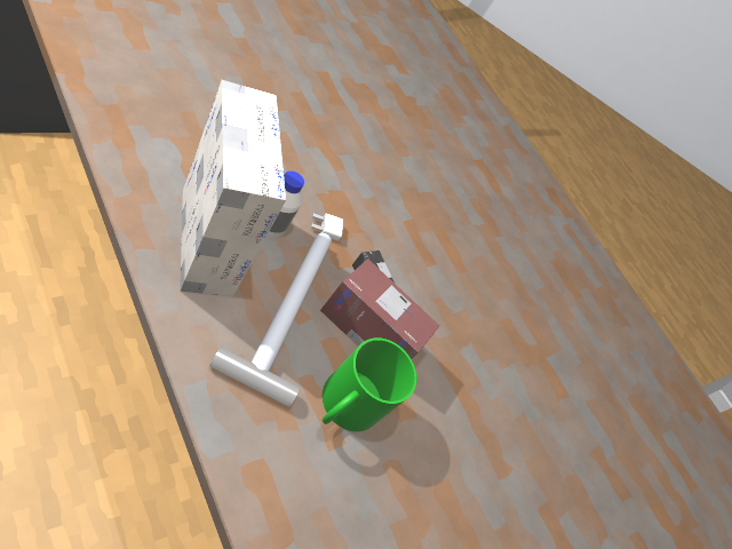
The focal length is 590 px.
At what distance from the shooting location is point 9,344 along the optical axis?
4.034 feet

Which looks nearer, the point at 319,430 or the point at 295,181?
the point at 319,430

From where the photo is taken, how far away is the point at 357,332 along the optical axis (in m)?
0.832

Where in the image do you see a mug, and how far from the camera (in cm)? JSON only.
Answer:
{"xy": [378, 376], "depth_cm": 80.6}

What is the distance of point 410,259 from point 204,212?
1.317 feet

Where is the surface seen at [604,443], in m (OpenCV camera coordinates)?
(0.397, 0.281, 0.964)

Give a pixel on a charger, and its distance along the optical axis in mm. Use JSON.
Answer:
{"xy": [329, 225], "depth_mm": 929}

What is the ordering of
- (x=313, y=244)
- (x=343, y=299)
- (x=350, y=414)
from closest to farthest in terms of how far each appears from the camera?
(x=350, y=414) < (x=343, y=299) < (x=313, y=244)

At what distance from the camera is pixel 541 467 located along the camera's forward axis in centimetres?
87.7

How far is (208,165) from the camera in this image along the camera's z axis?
27.95 inches

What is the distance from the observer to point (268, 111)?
2.346 feet

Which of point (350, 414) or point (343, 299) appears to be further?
point (343, 299)

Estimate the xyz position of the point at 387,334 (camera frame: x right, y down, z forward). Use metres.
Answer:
(0.029, 0.082, 0.801)

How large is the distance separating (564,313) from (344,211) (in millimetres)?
465

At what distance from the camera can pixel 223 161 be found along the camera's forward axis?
0.639 metres

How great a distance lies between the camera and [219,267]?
0.737m

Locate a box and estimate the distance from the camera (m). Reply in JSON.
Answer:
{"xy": [379, 311], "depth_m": 0.794}

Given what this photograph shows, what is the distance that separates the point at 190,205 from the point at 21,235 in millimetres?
799

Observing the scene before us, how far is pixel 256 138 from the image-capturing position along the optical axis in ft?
2.232

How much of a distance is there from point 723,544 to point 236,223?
945 millimetres
